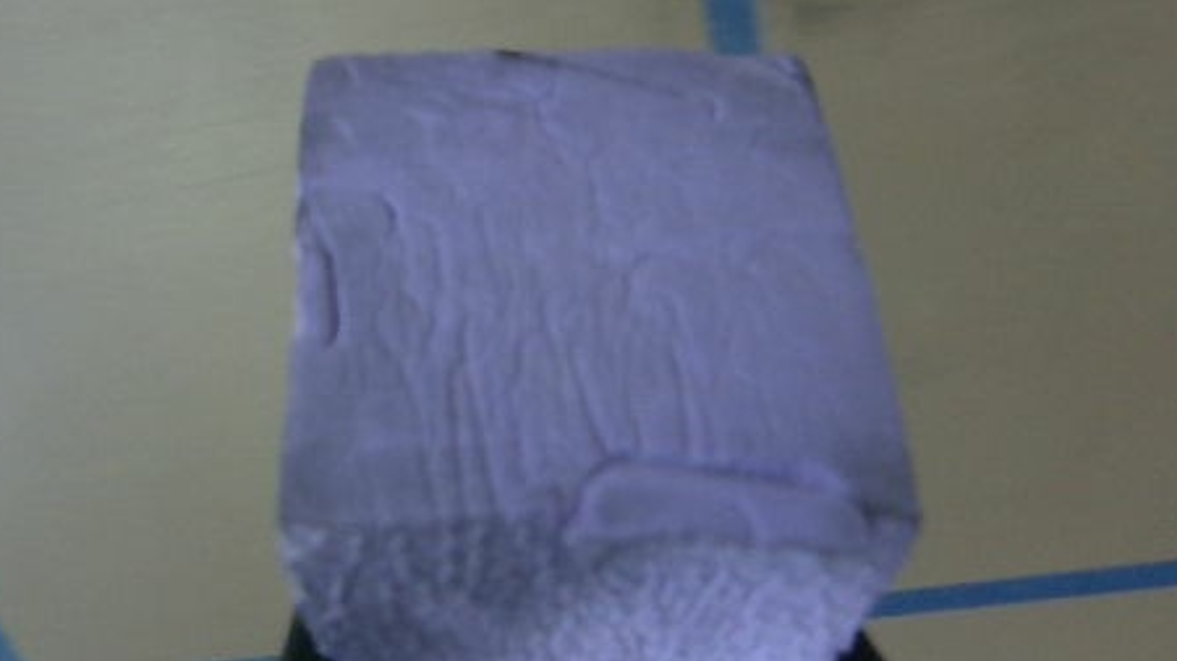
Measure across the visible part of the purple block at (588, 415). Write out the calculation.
Physical size ≈ 5.9 cm
Endpoints: (286, 415), (901, 415)
Size in pixels = 901 - 286 = 615 px
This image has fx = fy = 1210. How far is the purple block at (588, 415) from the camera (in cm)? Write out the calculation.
Depth = focal length * physical size / size in pixels = 1210 * 5.9 / 615 = 11.6 cm
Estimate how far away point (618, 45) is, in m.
0.247
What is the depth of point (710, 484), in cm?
11.1
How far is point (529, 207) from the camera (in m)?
0.131
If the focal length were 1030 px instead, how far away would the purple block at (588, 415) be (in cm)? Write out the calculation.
Depth = focal length * physical size / size in pixels = 1030 * 5.9 / 615 = 9.9 cm
